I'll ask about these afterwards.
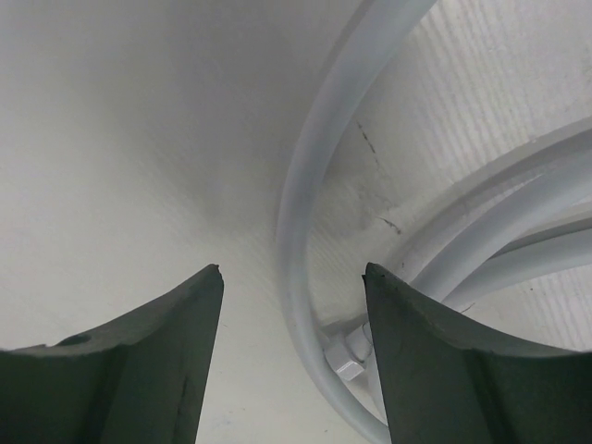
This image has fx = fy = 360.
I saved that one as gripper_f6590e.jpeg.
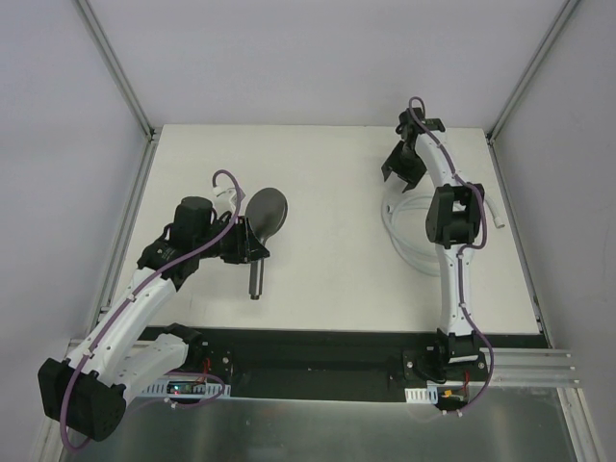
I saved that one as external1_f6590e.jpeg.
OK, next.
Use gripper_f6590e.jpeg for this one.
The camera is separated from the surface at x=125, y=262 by 191 mm.
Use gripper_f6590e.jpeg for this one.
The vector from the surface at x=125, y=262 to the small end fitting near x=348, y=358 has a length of 131 mm.
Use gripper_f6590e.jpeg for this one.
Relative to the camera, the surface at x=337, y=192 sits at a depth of 151 mm.
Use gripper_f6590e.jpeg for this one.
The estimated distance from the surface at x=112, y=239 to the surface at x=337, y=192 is 118 mm.
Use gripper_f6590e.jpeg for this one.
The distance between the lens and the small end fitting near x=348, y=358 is 192 mm.
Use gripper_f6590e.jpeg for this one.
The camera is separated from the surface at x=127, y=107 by 143 mm.
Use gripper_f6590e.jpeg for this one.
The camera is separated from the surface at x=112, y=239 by 183 mm.
